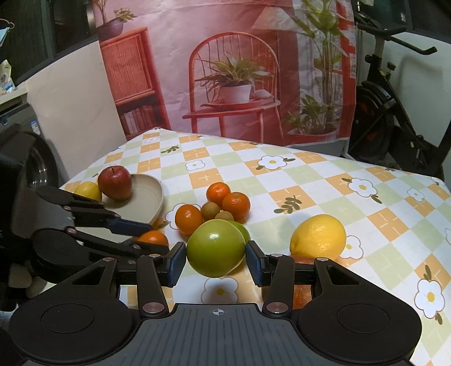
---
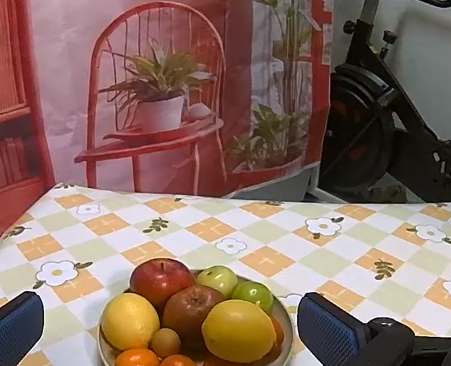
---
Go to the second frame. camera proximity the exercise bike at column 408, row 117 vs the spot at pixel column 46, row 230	The spot at pixel column 46, row 230
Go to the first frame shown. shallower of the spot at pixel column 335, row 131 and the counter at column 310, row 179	The counter at column 310, row 179
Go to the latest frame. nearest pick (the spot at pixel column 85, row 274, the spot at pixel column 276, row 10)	The spot at pixel column 85, row 274
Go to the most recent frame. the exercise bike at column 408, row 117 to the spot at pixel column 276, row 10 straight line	595 mm
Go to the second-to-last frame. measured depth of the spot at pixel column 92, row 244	151 mm
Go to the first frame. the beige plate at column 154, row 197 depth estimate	341 mm
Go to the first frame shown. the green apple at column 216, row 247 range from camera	135 mm
